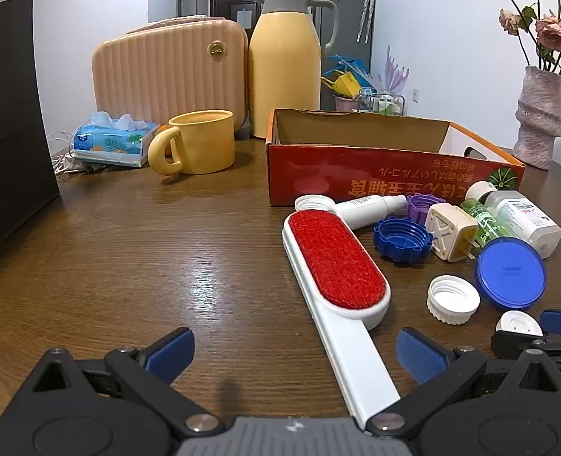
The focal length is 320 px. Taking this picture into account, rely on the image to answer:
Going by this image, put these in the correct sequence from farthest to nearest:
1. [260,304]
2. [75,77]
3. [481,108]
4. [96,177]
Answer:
[75,77] > [481,108] > [96,177] > [260,304]

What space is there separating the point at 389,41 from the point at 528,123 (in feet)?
6.72

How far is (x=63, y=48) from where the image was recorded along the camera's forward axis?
6.914 feet

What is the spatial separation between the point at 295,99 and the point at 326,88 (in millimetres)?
2568

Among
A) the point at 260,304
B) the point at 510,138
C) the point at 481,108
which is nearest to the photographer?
the point at 260,304

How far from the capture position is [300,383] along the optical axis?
165mm

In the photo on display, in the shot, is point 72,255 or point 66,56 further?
point 66,56

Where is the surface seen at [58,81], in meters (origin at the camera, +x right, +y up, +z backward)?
(-2.143, 1.450, -2.269)

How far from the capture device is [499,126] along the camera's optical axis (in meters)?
0.98

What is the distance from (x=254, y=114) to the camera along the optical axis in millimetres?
577

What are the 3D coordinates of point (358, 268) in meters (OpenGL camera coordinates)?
(0.053, -0.027, -0.210)

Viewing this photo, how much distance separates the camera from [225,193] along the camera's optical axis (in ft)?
1.25

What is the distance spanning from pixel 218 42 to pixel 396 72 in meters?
2.01

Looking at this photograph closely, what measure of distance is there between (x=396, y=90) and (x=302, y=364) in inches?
91.67

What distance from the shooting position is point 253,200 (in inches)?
14.32

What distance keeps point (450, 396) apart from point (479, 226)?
26.5cm

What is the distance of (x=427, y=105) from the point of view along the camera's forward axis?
5.300ft

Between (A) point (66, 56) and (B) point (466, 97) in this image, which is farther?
(A) point (66, 56)

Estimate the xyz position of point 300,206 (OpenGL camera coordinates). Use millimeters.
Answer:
(20, 22, -318)

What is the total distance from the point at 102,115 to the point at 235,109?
9.46 inches

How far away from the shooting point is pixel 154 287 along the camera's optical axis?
0.24 meters

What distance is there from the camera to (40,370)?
0.221ft

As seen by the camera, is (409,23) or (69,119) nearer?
(409,23)
